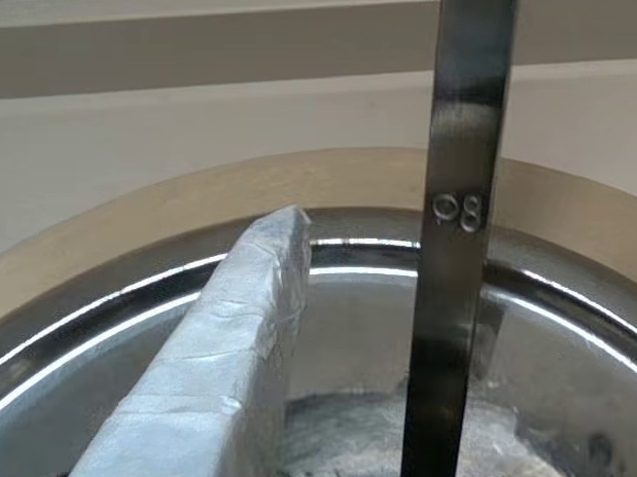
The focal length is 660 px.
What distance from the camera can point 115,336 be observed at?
179 millimetres

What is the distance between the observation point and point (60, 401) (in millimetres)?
173

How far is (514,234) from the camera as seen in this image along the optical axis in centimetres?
17.1

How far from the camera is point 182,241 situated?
0.616 ft

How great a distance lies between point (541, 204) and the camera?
0.175 metres

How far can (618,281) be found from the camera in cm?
15.6

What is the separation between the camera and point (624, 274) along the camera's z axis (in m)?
0.158

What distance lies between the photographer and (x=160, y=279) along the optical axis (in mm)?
182
